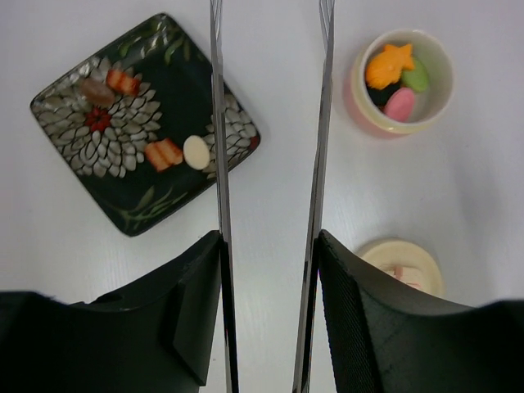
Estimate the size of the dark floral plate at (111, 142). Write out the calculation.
Physical size: about 19.3 cm
Edges: (96, 53), (196, 196)
Size in pixels = sqrt((196 - 96)^2 + (196 - 53)^2) = 174 px
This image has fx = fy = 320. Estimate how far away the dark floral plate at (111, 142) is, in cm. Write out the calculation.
Depth = focal length * physical size / size in pixels = 320 * 19.3 / 174 = 35.5 cm
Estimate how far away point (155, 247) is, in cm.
37.3
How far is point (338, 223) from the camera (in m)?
0.388
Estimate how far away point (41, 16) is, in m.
0.372
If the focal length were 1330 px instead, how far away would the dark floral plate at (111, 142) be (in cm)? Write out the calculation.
Depth = focal length * physical size / size in pixels = 1330 * 19.3 / 174 = 147.5 cm
